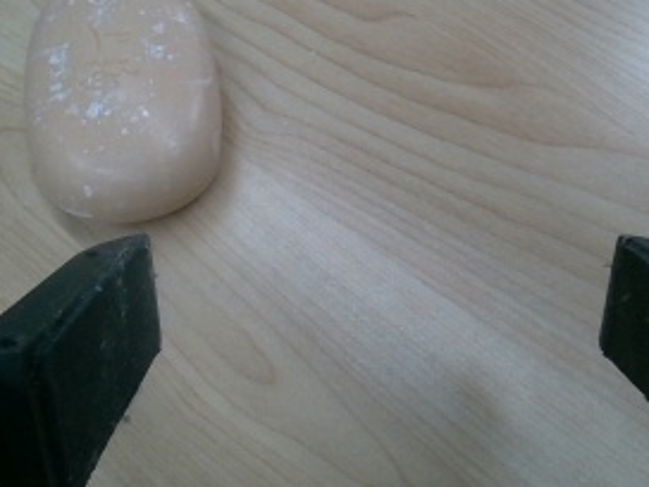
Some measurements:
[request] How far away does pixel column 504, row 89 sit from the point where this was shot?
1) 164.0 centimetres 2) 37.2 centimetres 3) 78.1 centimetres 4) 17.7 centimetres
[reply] 4
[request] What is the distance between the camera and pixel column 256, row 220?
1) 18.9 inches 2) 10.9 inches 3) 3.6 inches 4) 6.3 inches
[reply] 4
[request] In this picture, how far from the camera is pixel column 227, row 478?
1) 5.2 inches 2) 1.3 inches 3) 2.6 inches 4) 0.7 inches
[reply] 1
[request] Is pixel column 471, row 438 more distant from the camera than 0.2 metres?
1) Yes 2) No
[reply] 2
